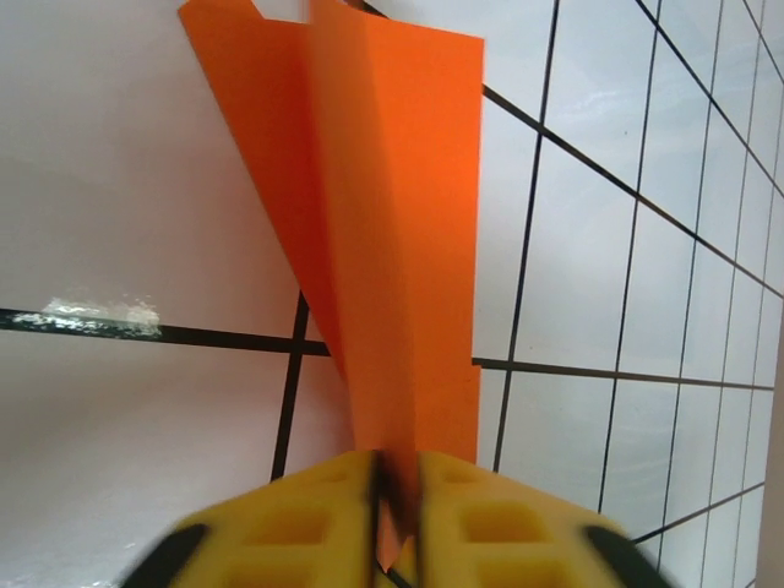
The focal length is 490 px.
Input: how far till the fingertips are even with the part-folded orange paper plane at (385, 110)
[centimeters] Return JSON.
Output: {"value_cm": 6.9}
